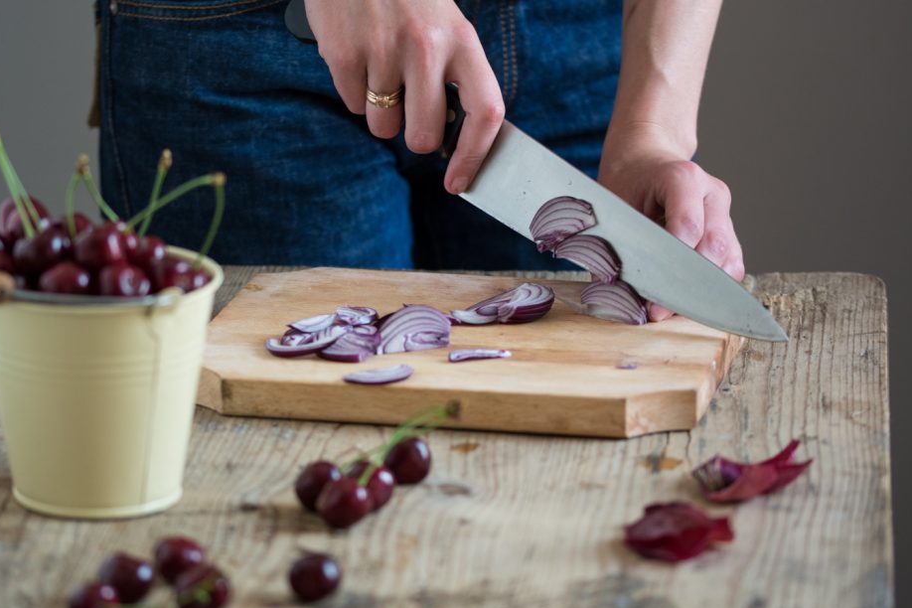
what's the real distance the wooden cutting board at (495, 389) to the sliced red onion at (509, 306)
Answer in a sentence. I'd say 0.133 metres.
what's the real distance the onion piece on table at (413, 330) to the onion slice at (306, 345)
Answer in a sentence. I'd say 0.062 metres.
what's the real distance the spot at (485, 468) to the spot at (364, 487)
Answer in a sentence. I'd say 0.088 metres.
